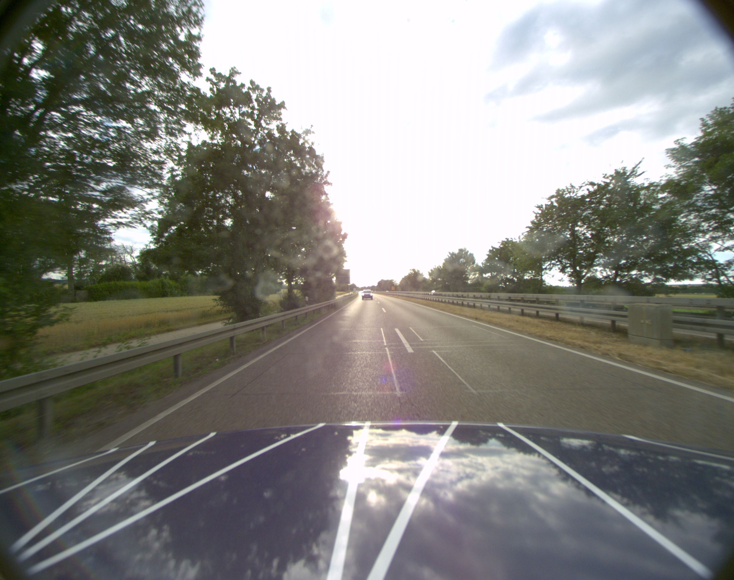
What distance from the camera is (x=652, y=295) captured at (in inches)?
819

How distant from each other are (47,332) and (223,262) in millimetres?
5350

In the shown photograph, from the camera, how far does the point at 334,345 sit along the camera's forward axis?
26.0 ft

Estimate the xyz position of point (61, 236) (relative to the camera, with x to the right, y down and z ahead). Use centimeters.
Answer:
(-729, -132, 612)

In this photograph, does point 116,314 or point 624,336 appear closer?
point 624,336

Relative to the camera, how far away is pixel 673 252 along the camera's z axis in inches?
840

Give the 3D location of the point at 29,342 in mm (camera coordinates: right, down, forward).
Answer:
(-6674, 985, 5082)

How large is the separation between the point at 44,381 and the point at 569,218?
30379 mm

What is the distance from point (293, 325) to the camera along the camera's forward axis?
1256cm

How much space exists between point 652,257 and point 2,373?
111 ft

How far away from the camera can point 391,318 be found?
1499cm

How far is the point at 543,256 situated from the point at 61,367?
30518mm

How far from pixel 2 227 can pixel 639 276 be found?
3598 cm

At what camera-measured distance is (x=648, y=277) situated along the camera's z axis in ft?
71.4

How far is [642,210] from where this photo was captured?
23.0 m

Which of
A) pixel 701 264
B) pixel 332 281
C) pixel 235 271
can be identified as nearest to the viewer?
pixel 235 271

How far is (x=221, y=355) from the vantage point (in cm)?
717

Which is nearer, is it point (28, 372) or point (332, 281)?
point (28, 372)

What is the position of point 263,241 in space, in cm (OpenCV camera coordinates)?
(-516, -252, 1264)

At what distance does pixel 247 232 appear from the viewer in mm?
11923

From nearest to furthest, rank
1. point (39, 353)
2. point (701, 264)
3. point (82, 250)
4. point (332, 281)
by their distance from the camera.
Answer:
point (39, 353) → point (82, 250) → point (701, 264) → point (332, 281)

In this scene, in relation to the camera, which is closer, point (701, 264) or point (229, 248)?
point (229, 248)

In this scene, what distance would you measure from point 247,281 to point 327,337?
5.14 m
